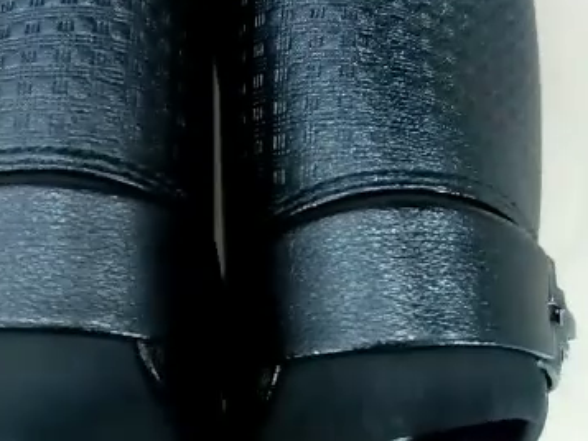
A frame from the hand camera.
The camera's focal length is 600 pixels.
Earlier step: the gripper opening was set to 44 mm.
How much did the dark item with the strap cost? The photo can't show what it cost.
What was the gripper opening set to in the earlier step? It was set to 44 mm.
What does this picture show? It shows a close-up of two dark, shiny items side by side, each with a woven-look textured part and a smoother band across it, against a pale background.
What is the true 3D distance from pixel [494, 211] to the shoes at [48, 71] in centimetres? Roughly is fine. ~9 centimetres.
